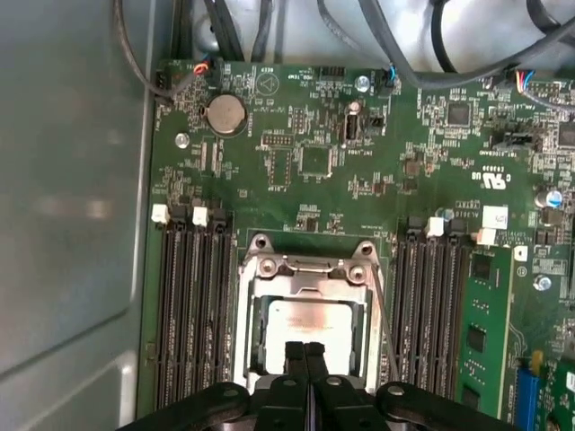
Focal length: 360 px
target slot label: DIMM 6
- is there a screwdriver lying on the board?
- No, no screwdriver there.
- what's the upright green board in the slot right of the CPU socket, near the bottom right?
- It's a memory module (RAM stick).
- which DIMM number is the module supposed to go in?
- It should go in DIMM 6.
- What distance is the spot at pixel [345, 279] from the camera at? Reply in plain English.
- 7.2 in, roughly.
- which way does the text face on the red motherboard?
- The motherboard is green, not red.
